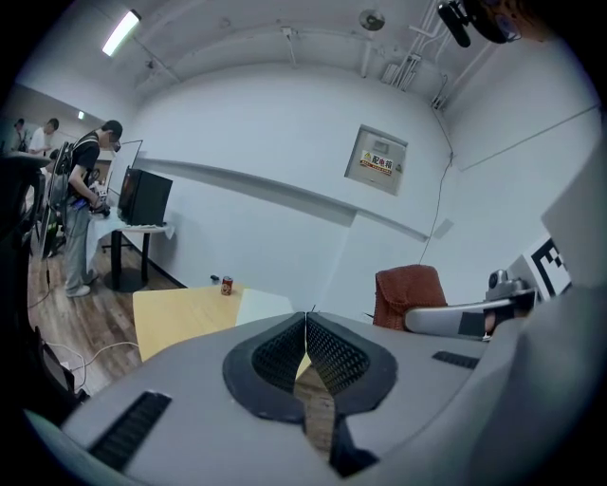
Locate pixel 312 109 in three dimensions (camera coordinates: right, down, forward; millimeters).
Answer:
(80, -1247, 1064)

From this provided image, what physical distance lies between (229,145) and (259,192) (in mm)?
577

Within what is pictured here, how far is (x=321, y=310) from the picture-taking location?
1164mm

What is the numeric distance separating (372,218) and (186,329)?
129.5 cm

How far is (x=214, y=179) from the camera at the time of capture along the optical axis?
1.346 metres

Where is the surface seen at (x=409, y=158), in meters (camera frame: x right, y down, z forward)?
(0.926, -0.729, 0.988)

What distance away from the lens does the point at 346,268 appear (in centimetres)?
113.3

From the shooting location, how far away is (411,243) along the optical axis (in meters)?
1.059

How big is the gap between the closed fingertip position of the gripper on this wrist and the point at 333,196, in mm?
1057

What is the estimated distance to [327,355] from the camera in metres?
0.073

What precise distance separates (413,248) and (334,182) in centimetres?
87.3

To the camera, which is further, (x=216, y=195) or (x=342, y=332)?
(x=216, y=195)

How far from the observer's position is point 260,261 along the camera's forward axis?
1301 millimetres

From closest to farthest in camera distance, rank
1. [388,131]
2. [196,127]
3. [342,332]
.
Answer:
1. [342,332]
2. [388,131]
3. [196,127]

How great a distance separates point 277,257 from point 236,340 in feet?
4.078

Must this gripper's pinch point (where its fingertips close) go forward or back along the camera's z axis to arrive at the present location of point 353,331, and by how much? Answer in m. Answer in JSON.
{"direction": "back", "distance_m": 0.037}

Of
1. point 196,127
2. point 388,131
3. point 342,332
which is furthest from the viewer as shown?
point 196,127

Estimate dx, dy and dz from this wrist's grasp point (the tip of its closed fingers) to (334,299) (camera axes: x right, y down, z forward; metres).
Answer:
(0.248, 0.437, 1.036)

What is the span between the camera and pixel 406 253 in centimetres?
106.6

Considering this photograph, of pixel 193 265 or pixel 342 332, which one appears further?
pixel 193 265

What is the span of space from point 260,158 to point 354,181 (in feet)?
2.704

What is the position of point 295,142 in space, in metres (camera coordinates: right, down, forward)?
(-0.074, -0.852, 1.088)

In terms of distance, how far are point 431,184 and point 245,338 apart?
156.9 cm

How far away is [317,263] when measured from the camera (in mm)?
1244

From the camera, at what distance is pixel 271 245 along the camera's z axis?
4.231 ft

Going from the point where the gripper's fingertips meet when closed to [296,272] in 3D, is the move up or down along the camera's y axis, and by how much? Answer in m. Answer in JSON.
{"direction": "down", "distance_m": 0.228}
